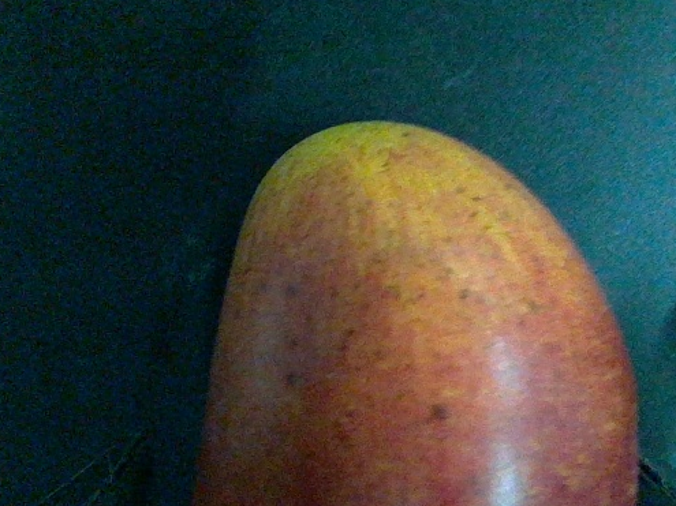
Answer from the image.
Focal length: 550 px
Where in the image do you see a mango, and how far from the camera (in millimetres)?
column 414, row 407, 59 mm
